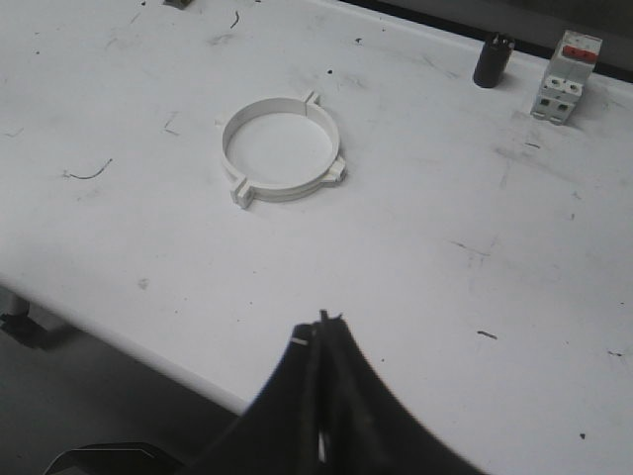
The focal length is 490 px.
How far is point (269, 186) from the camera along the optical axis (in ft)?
1.486

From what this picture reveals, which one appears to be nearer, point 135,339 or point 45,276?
point 135,339

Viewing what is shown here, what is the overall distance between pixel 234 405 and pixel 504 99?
16.25 inches

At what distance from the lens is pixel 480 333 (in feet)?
1.290

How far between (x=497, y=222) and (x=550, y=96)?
14.7cm

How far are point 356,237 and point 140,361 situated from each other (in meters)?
0.209

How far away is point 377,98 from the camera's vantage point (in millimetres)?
534

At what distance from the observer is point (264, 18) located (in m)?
0.609

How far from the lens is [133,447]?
3.163 feet

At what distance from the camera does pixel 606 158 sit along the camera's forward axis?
48.5 centimetres

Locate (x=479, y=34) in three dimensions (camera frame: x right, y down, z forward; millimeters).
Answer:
(196, -227, 581)

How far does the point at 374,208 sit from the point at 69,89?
1.206ft

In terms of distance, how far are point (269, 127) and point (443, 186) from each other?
0.190 metres

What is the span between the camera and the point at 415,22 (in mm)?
600

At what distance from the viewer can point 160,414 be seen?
101.7 centimetres

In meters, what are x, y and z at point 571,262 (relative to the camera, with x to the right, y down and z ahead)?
(0.223, 0.032, 0.425)

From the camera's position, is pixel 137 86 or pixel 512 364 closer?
pixel 512 364

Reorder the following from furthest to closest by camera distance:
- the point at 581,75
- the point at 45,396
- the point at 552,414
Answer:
the point at 45,396, the point at 581,75, the point at 552,414

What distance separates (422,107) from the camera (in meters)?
0.526

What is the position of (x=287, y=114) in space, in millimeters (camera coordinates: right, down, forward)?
(-28, -120, 524)

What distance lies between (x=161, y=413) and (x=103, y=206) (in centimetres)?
69.5

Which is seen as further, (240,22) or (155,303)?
(240,22)

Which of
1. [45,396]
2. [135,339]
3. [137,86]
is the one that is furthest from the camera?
[45,396]
